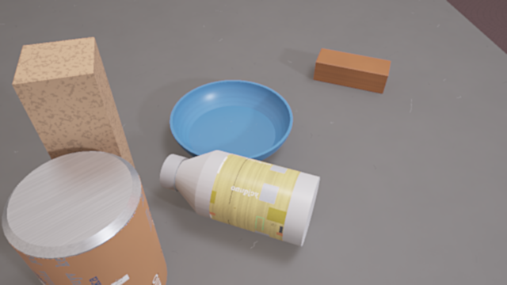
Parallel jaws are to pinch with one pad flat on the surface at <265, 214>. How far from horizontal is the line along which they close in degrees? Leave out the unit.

29

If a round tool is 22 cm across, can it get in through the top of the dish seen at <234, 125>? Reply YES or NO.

NO

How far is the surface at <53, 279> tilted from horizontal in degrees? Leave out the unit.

90

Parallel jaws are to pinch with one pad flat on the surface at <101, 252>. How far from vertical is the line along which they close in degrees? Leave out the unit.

90

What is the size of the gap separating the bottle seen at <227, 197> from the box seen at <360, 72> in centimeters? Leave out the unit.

19

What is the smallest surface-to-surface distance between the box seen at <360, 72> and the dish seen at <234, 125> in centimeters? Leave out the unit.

8

